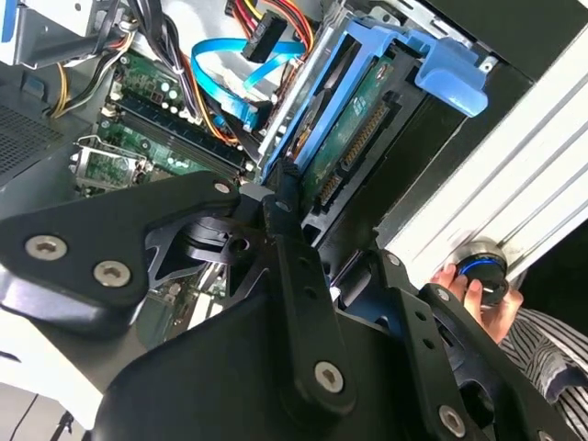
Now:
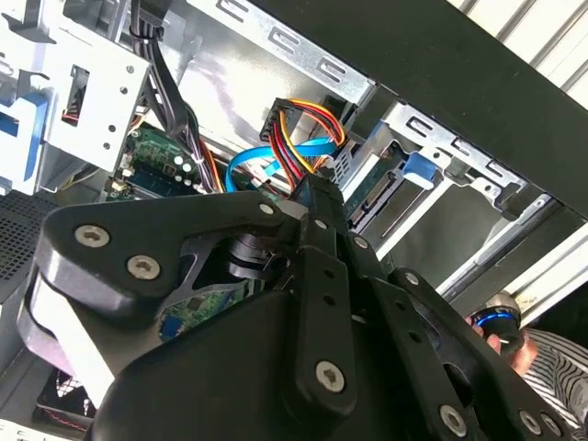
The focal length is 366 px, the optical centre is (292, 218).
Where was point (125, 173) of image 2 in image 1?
[114, 96]
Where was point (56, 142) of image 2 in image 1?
[31, 3]
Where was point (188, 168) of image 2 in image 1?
[174, 95]
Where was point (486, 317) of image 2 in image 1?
[470, 264]
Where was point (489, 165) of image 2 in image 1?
[433, 22]
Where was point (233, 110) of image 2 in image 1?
hidden
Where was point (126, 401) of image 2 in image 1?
on the gripper
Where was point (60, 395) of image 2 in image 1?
hidden
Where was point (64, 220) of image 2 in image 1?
on the gripper
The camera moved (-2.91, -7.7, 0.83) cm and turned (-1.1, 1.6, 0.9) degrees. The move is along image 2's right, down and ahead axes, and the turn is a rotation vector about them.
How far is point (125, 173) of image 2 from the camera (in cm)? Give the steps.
Match in image 1: (114, 96)
Lens distortion: small
With the camera's turn undone = (114, 96) rotated by (1.1, -1.6, -0.9) degrees = (98, 89)
Parallax in y = 89 − 173 = -84 px
Pixels from centre = 89 − 218 = -129 px
Depth = (focal length × move down − pixels from centre × move ahead) ÷ parallax = (366 × (-7.7) − (-129) × 0.83) ÷ (-84) = (-2818.2 − (-107.07)) ÷ (-84) = -2711.13 ÷ (-84) = 32.3 cm
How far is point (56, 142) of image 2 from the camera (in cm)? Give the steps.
Match in image 1: (31, 3)
Lens distortion: small
With the camera's turn undone = (31, 3) rotated by (1.1, -1.6, -0.9) degrees = (9, -7)
Parallax in y = -7 − 142 = -149 px
Pixels from centre = -7 − 218 = -225 px
Depth = (focal length × move down − pixels from centre × move ahead) ÷ parallax = (366 × (-7.7) − (-225) × 0.83) ÷ (-149) = (-2818.2 − (-186.75)) ÷ (-149) = -2631.45 ÷ (-149) = 17.7 cm
